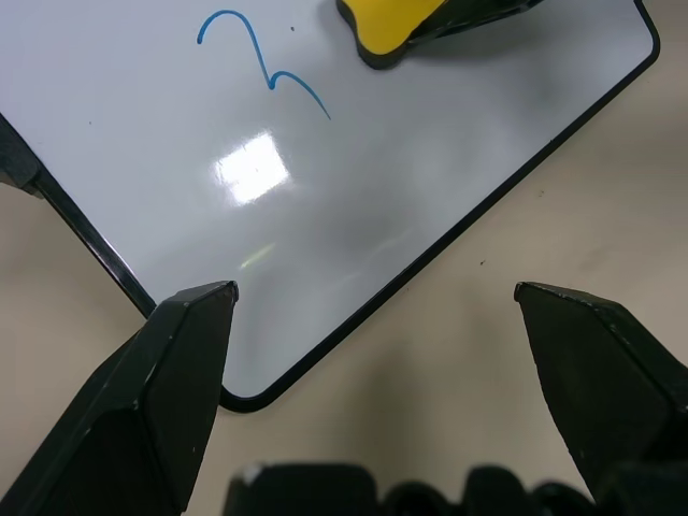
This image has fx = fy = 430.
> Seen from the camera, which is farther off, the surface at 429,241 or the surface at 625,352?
surface at 429,241
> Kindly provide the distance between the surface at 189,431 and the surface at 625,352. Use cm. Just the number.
7.4
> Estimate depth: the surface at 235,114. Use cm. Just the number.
14.5
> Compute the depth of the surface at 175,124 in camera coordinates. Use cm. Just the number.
13.8
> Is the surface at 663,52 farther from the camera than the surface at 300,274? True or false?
True.
